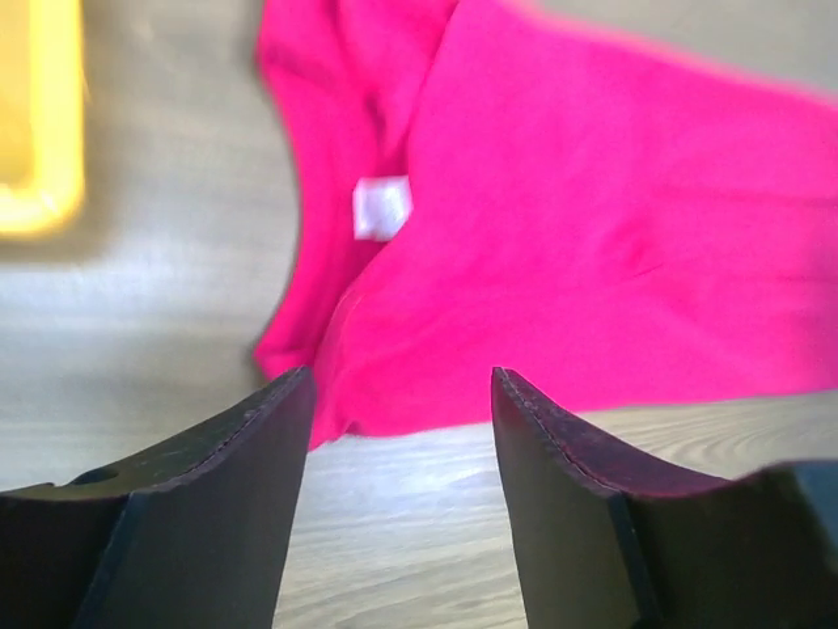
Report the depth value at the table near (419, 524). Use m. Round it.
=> 0.28 metres
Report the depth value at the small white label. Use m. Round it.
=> 0.26 metres
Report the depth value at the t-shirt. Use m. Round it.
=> 0.33 metres
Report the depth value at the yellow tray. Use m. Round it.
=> 0.16 metres
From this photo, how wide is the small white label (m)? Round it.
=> 0.03 metres
